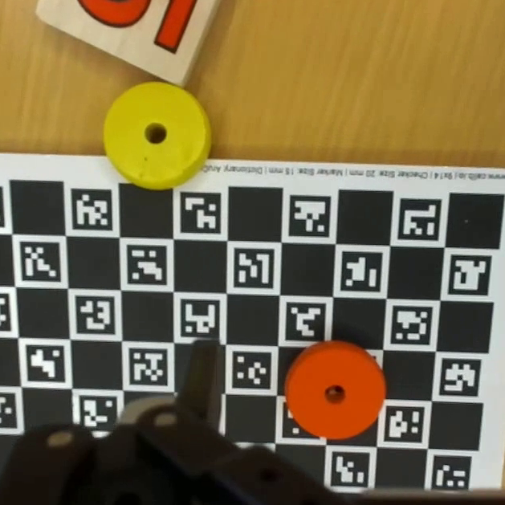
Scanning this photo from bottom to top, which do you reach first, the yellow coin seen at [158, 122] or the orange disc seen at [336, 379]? the orange disc
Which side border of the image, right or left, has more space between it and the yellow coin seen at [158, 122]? right
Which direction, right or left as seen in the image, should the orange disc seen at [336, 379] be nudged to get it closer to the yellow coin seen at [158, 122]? left
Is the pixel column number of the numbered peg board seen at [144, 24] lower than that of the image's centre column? yes
